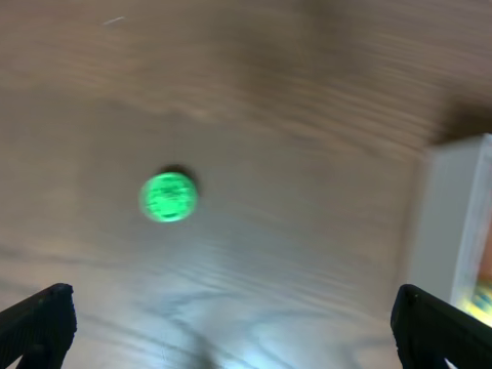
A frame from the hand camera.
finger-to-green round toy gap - 26.6 cm
